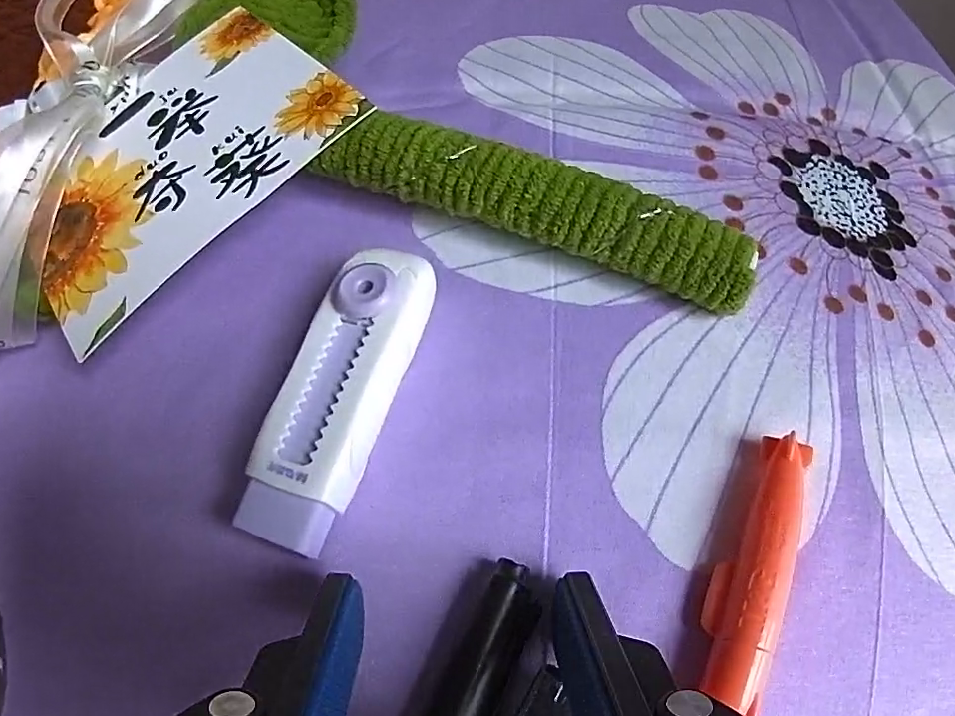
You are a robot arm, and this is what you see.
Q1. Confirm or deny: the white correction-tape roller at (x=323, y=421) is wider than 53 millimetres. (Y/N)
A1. N

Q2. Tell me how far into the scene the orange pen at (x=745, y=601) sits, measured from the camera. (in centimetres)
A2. around 10.9 centimetres

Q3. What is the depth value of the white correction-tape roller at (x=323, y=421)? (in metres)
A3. around 0.133 metres

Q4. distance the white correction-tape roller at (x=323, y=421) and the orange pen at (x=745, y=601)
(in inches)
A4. around 3.8 inches

